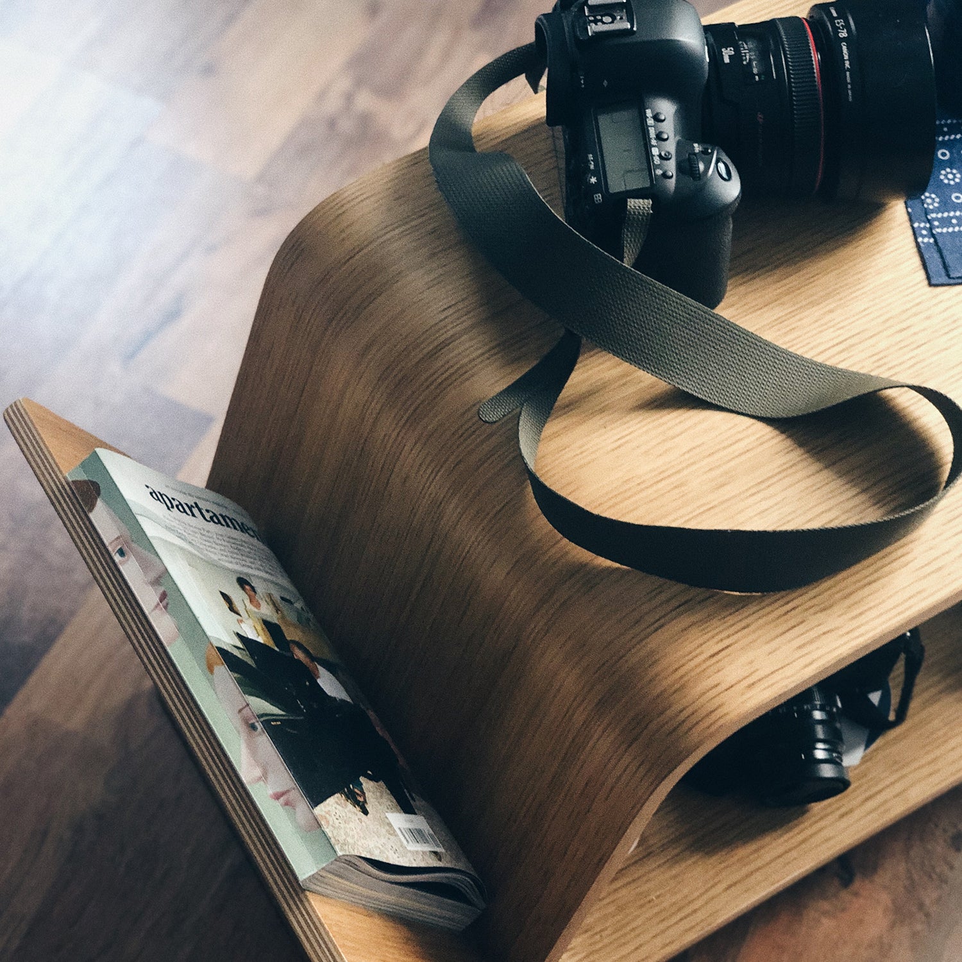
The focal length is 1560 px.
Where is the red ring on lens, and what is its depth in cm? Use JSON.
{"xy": [821, 106], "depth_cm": 74.0}
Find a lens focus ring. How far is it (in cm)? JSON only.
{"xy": [802, 103], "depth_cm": 73.9}
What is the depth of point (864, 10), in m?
0.737
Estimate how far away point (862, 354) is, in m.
0.747
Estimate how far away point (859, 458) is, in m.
0.718
